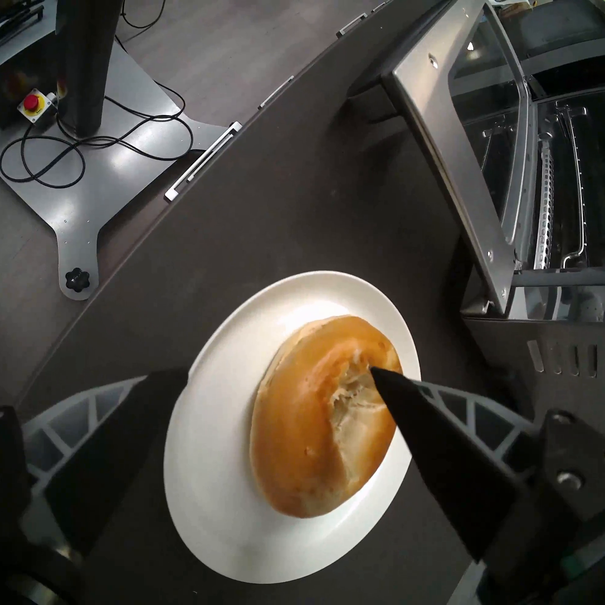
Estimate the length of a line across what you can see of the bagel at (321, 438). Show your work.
Physical size ≈ 10.0 cm
Endpoints: (313, 516), (335, 316)
Size in pixels = sqrt((335 - 313)^2 + (516 - 316)^2) = 201 px
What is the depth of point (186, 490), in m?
0.128
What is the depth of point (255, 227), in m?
0.162
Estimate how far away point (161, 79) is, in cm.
92.9
